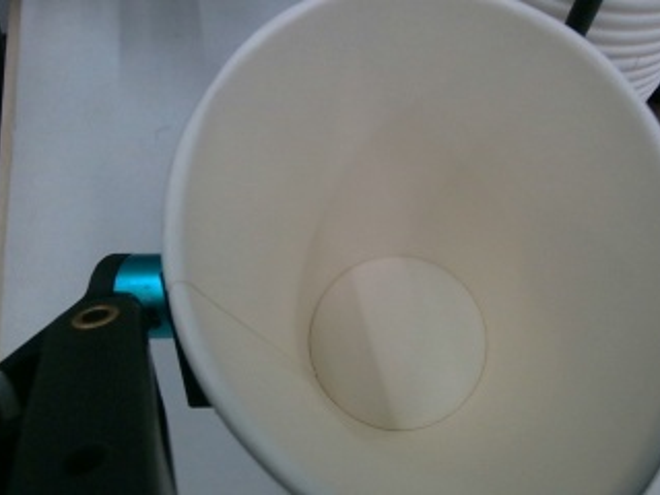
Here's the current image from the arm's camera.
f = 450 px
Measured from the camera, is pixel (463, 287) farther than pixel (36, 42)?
nope
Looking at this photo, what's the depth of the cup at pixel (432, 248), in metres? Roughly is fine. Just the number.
0.13
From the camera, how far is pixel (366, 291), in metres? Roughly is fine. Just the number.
0.13
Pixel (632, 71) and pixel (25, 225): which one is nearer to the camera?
pixel (632, 71)
